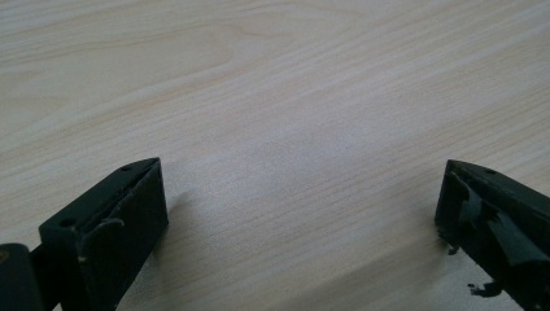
Okay, the spot at pixel <366, 149> versus the spot at pixel <442, 189>: which one's closer to the camera?
Answer:
spot at pixel <442, 189>
Estimate the camera's range to the spot at pixel <13, 57>. Use meters.
Answer:
0.133
The spot at pixel <273, 75>: more than 0.2 m from the lens or not? Yes or no?
Answer:
No.
